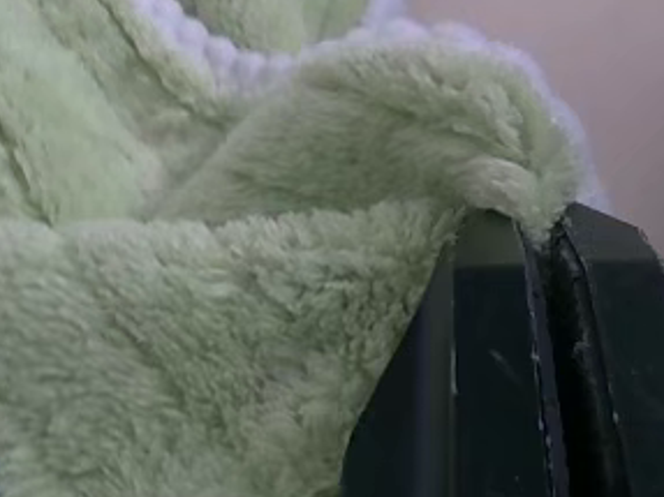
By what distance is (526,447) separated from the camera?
0.06 meters

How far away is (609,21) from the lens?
220 mm

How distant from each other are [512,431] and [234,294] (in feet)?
0.15

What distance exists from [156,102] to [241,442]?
0.08 m

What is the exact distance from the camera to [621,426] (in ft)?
0.21

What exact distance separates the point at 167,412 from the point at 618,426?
52 mm

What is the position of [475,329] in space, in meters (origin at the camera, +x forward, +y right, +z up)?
(0.072, 0.011, -0.006)

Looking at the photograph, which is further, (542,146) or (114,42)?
(114,42)

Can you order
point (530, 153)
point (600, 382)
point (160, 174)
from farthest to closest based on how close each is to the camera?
point (160, 174)
point (530, 153)
point (600, 382)

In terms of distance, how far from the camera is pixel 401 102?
0.10 metres

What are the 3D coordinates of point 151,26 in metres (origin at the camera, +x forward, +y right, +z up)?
(0.165, -0.032, 0.040)

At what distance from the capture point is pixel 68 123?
144 millimetres

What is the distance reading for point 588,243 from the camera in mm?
80

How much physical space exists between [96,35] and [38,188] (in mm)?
46

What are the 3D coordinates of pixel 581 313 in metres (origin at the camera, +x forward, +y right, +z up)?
(0.073, 0.020, -0.005)

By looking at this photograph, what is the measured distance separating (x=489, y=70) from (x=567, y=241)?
0.076ft

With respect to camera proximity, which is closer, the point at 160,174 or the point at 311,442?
the point at 311,442

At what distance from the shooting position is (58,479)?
0.327ft

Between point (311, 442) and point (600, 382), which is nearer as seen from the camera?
point (600, 382)

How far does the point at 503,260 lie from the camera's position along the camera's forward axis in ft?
0.26

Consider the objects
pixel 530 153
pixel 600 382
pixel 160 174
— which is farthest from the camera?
pixel 160 174

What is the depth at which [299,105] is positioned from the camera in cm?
10.6
